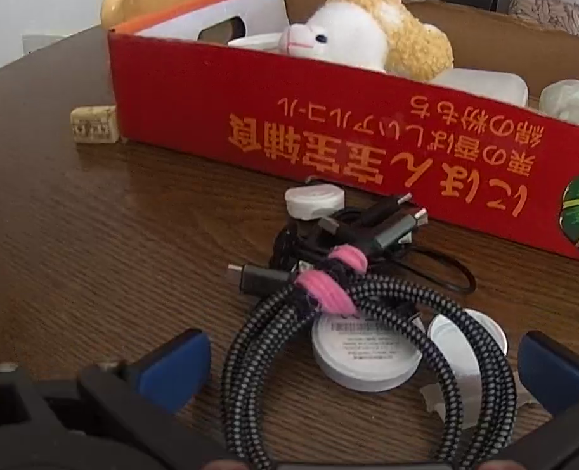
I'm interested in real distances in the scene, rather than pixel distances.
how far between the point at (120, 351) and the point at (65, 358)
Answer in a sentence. The distance from the point at (120, 351) to the point at (65, 358) is 23 mm.
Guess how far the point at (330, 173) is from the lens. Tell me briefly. The point at (330, 173) is at a depth of 237 mm.
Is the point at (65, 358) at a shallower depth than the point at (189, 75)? yes
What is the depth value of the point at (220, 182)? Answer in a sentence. Measured from the camera, the point at (220, 182) is 251 mm away.
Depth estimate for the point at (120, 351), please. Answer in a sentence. The camera is separated from the point at (120, 351) by 168 mm.
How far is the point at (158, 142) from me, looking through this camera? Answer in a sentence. The distance from the camera to the point at (158, 142) is 278 mm.
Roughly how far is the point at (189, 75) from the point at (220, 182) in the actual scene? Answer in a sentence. The segment joining the point at (189, 75) and the point at (220, 182) has a length of 60 mm.
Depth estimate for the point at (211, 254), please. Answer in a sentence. The range from the camera to the point at (211, 254) is 208 mm.
